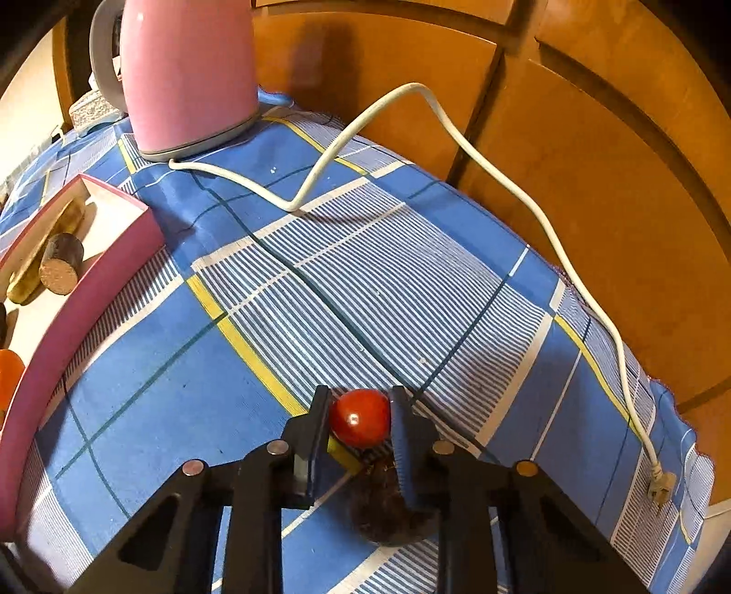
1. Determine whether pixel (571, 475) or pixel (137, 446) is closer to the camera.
pixel (137, 446)
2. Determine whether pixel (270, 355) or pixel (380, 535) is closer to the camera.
pixel (380, 535)
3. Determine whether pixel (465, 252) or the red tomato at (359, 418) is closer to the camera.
the red tomato at (359, 418)
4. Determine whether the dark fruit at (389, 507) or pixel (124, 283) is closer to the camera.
the dark fruit at (389, 507)
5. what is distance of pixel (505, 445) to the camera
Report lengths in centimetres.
about 12.0 cm
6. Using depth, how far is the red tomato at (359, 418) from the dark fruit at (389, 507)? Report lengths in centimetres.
about 3.7 cm
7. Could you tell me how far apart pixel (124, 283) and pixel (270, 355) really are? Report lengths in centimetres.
about 10.7 cm
